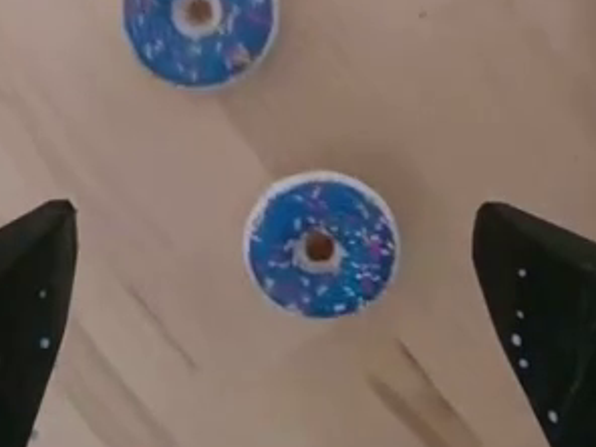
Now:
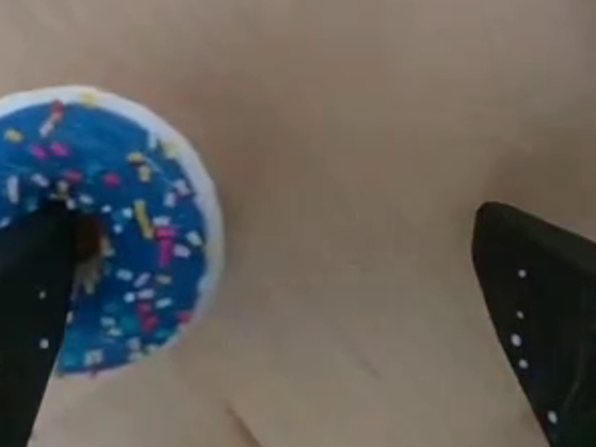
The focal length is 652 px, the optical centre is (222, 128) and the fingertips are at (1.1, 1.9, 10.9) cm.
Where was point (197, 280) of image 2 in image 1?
[391, 266]
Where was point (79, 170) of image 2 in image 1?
[331, 214]
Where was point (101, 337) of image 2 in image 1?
[344, 296]
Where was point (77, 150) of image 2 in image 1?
[331, 204]
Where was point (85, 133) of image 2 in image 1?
[334, 196]
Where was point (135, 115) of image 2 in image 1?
[355, 185]
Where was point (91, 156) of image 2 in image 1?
[338, 207]
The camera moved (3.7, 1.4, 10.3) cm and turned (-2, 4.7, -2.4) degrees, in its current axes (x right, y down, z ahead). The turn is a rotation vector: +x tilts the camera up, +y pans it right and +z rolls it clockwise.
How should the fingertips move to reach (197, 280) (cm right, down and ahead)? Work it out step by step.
In image 1: (391, 266)
Lens distortion: small
Without the rotation = (391, 266) rotated by (2, -4.7, 2.4) degrees = (329, 246)
Shift in x = 329 − 197 = 132 px
Pixels from centre = 329 − 222 = 107 px
Depth = (focal length × move right − pixels from centre × move ahead) ÷ shift = (652 × 3.7 − 107 × 10.3) ÷ 132 = (2412.4 − 1102.1) ÷ 132 = 1310.3 ÷ 132 = 9.9 cm
Right of the camera = (x − centre x) × depth ÷ focal length = (197 − 222) × 9.9 ÷ 652 = -0.4 cm
Down from the camera = (y − centre y) × depth ÷ focal length = (280 − 128) × 9.9 ÷ 652 = 2.3 cm
From the fingertips = (right, down, depth) − fingertips = (-0.4, 2.3, 9.9) − (1.1, 1.9, 10.9) = (-1.5, 0.4, -1.0) cm
Would the fingertips close on that exact spot? yes
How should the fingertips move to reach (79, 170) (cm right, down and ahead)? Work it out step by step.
In image 1: (331, 214)
Lens distortion: small
Without the rotation = (331, 214) rotated by (2, -4.7, 2.4) degrees = (273, 194)
Shift in x = 273 − 79 = 194 px
Pixels from centre = 273 − 222 = 51 px
Depth = (focal length × move right − pixels from centre × move ahead) ÷ shift = (652 × 3.7 − 51 × 10.3) ÷ 194 = (2412.4 − 525.3) ÷ 194 = 1887.1 ÷ 194 = 9.7 cm
Right of the camera = (x − centre x) × depth ÷ focal length = (79 − 222) × 9.7 ÷ 652 = -2.1 cm
Down from the camera = (y − centre y) × depth ÷ focal length = (170 − 128) × 9.7 ÷ 652 = 0.6 cm
From the fingertips = (right, down, depth) − fingertips = (-2.1, 0.6, 9.7) − (1.1, 1.9, 10.9) = (-3.2, -1.3, -1.2) cm
Would the fingertips close on that exact spot? maybe
